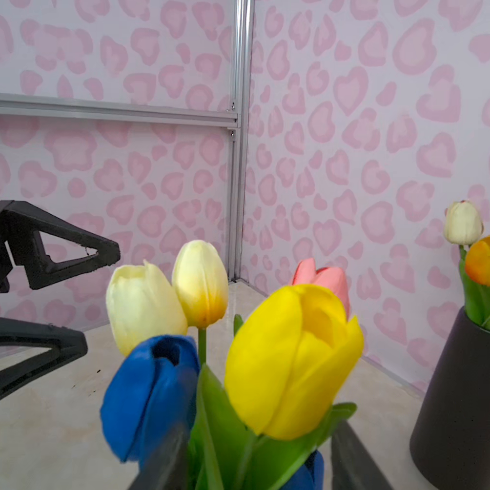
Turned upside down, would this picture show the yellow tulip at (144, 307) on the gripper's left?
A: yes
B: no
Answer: B
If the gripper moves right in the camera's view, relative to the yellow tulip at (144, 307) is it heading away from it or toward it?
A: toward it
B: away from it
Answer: B
